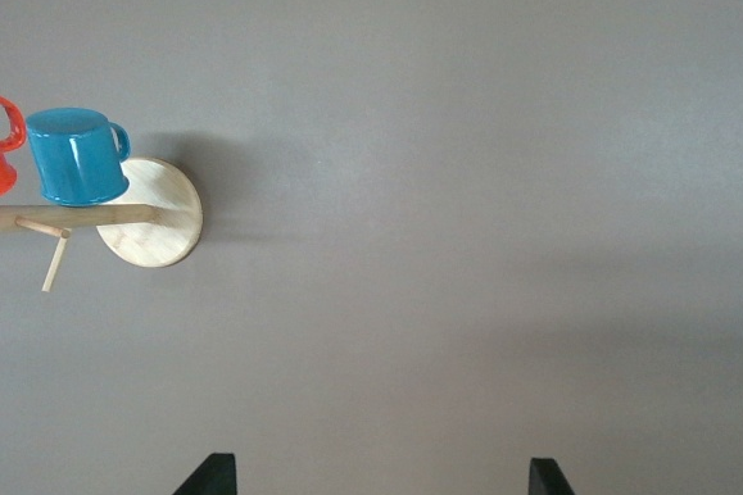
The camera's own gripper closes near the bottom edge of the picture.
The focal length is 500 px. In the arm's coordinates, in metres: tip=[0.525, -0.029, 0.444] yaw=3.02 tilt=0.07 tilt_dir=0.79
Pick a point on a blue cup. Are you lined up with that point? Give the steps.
Blue cup: at (78, 148)
Where the gripper would land: (422, 295)
Gap right in the picture ≈ -0.302 m
Gap up in the picture ≈ 0.161 m
Picture right, in the arm's axes = (cos(yaw), sin(yaw)) = (cos(3.02), sin(3.02)) = (-0.993, 0.121)
Picture up, in the arm's axes = (-sin(yaw), cos(yaw)) = (-0.121, -0.993)
Move = gap right × picture right + gap up × picture up = -0.302 × (-0.993, 0.121) + 0.161 × (-0.121, -0.993) = (0.280, -0.196) m
Goal = tip + move = (0.525, -0.029) + (0.280, -0.196) = (0.805, -0.225) m
Length of the move = √(0.280² + (-0.196)²) = 0.342 m
Lined up (within 0.02 m)? 0.342 ≥ 0.02, so no
